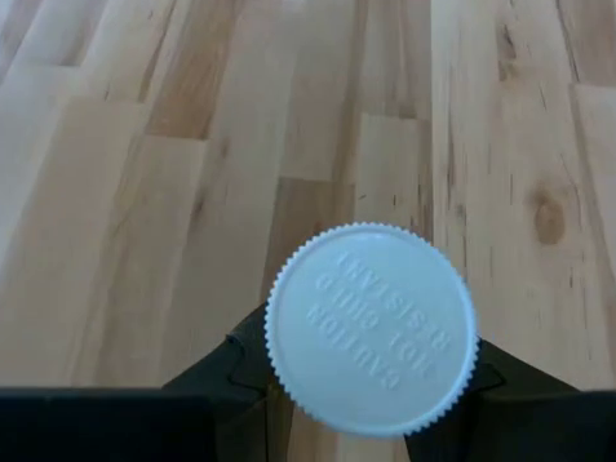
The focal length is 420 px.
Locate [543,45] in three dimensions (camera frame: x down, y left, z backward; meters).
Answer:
(-0.125, -0.159, -0.281)

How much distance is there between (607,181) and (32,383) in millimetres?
324

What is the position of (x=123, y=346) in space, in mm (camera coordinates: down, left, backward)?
(56, 89, -201)

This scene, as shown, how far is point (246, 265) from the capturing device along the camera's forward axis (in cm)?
21.8

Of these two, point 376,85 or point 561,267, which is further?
point 376,85

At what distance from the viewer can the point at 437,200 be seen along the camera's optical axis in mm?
235

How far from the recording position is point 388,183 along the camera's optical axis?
238mm

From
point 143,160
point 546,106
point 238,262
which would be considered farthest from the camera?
point 546,106

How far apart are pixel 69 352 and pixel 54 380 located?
0.01 metres

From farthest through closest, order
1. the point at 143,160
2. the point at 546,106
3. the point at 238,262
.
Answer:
the point at 546,106
the point at 143,160
the point at 238,262

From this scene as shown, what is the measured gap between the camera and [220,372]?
6.2 cm

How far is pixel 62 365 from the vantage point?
197mm

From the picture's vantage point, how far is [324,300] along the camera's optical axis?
0.204 feet

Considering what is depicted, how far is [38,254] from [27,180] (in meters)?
0.05

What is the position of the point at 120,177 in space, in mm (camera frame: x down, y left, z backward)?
(-30, 105, -235)

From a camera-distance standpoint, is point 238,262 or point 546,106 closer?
point 238,262

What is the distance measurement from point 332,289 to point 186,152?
202mm

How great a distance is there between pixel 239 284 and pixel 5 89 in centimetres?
19.3

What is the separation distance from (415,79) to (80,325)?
23.8 cm

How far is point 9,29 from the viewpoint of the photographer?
0.898ft

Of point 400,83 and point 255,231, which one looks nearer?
point 255,231

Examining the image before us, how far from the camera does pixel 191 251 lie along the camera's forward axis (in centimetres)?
22.0

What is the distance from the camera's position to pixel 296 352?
6.0cm
